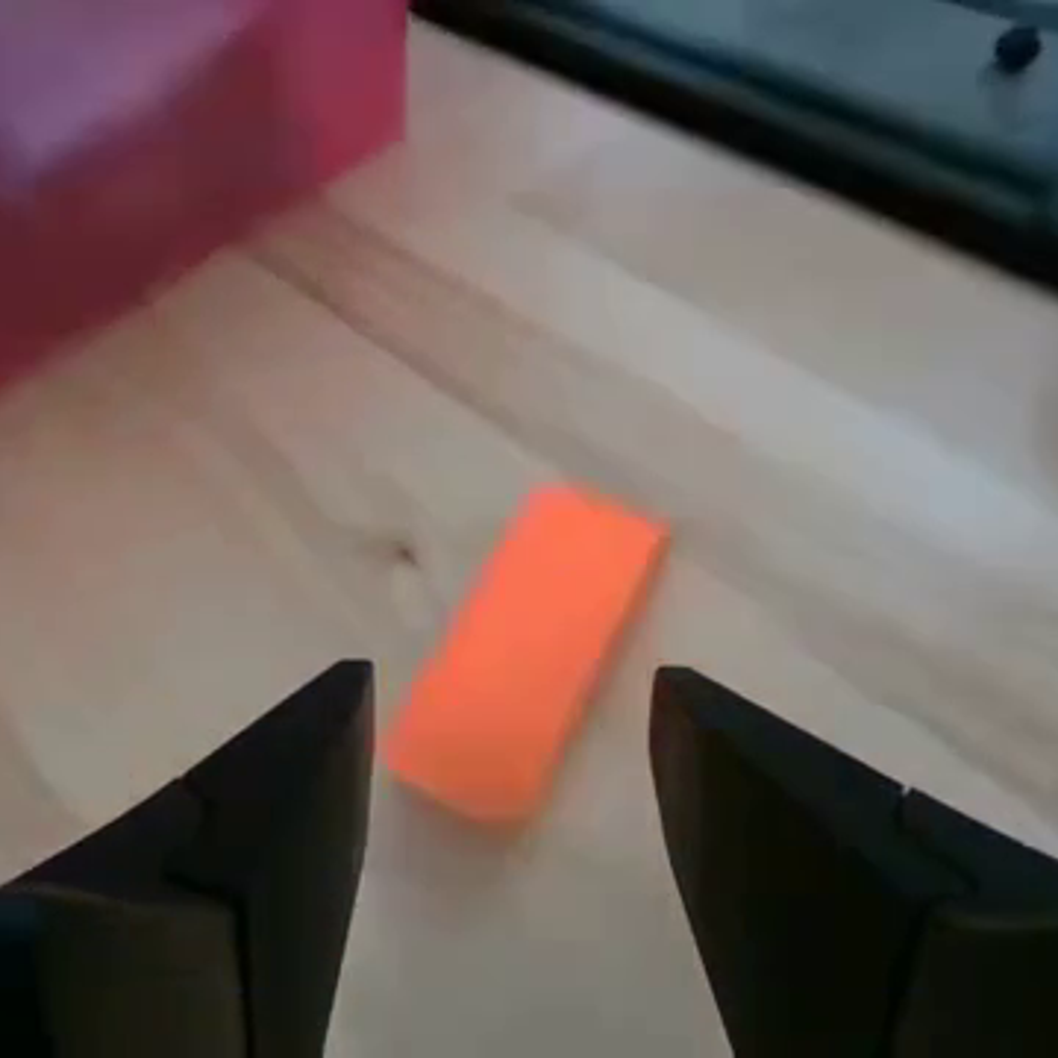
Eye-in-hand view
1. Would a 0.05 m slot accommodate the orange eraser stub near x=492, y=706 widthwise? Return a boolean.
true
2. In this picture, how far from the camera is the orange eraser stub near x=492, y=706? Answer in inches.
5.2 in
